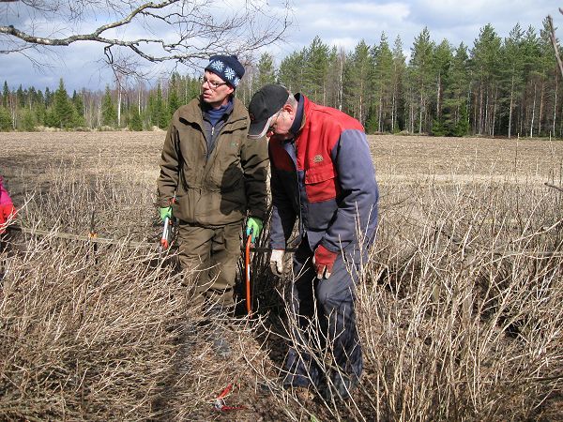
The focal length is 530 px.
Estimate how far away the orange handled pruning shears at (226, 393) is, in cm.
307.4
